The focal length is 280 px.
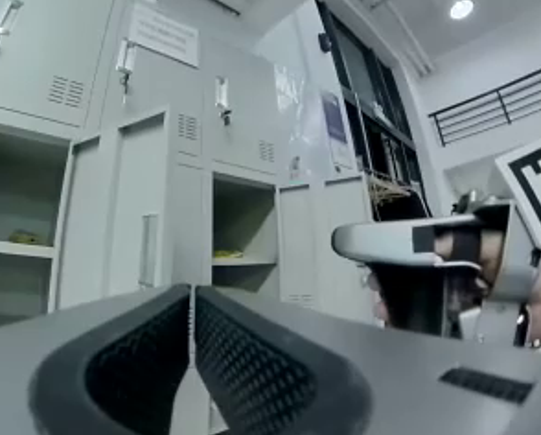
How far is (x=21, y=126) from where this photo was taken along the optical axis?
349mm

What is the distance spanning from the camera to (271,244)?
0.913 m

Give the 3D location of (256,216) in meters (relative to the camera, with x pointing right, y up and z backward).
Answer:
(-0.045, 0.002, -0.957)

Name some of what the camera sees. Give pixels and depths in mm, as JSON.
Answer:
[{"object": "ajar door", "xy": [146, 236], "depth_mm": 335}]

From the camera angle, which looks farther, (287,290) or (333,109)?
(333,109)

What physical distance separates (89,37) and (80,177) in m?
0.344

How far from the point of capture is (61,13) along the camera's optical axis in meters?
0.393

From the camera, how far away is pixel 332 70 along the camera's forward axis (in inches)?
95.66

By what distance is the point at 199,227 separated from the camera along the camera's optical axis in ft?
2.070

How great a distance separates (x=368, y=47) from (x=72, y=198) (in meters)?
5.908

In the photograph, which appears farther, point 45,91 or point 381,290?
point 45,91

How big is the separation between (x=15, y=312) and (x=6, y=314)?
28 mm

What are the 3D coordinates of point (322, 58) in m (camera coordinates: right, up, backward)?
(0.554, 1.434, -2.363)

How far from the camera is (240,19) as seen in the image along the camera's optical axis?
1.564m

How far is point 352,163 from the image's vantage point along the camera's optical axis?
230.2 cm

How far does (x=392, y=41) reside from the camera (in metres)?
5.077

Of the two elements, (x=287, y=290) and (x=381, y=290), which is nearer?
(x=381, y=290)

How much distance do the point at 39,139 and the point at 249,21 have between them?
1688 mm
